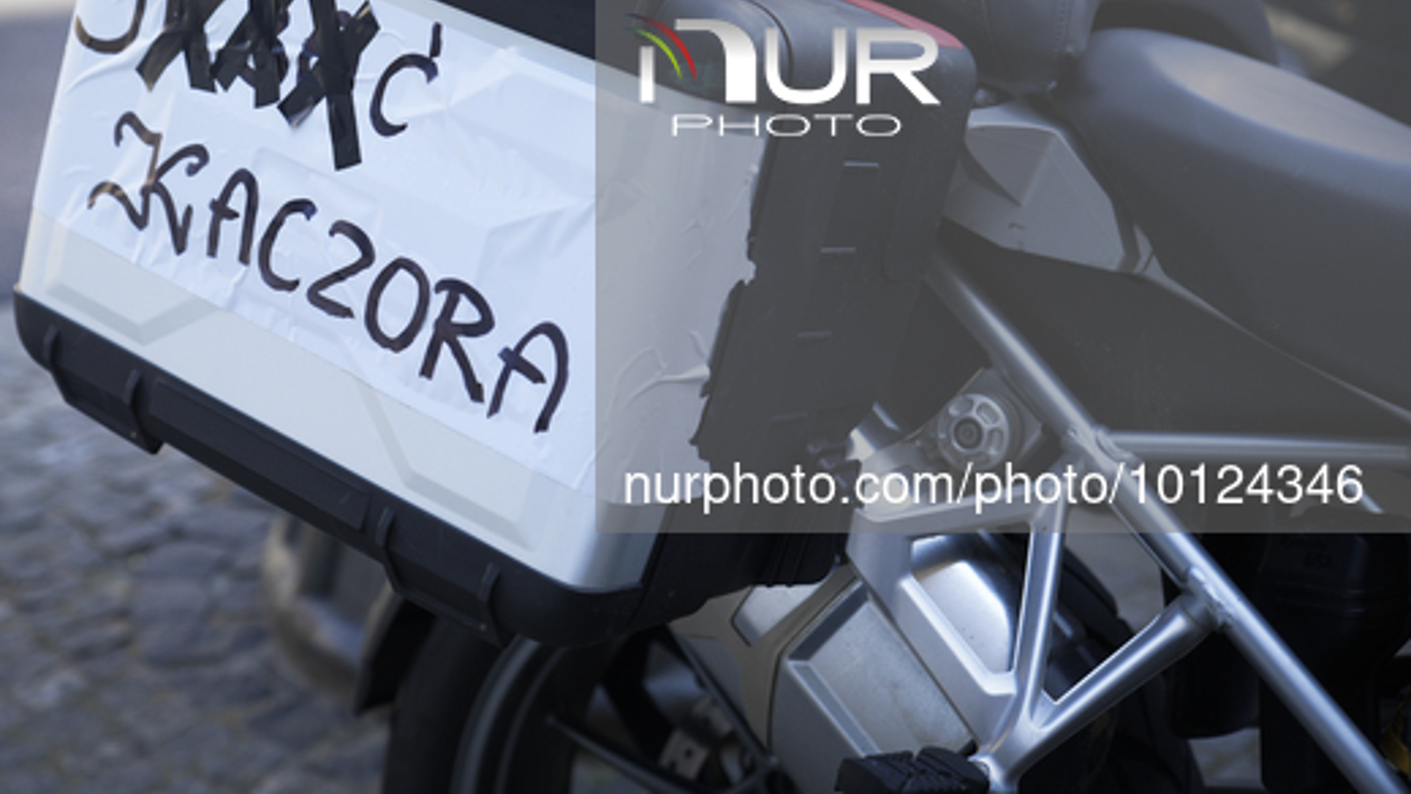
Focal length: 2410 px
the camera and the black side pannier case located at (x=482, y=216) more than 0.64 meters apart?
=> Yes.
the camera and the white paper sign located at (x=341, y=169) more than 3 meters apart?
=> No.
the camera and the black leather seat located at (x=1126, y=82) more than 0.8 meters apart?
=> Yes.
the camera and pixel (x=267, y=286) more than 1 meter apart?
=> Yes.
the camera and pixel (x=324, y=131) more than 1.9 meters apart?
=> No.
